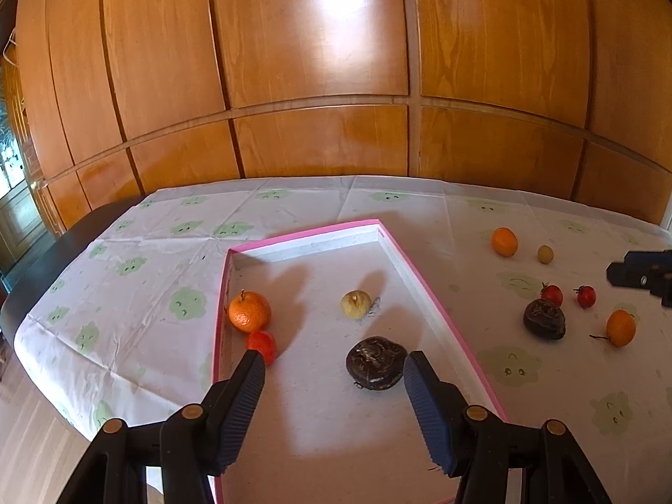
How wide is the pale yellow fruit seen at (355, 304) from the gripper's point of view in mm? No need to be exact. 26
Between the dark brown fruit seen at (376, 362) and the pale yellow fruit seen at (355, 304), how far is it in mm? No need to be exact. 67
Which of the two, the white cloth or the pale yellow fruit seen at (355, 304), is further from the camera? white cloth
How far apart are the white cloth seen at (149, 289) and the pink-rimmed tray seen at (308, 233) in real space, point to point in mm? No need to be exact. 232
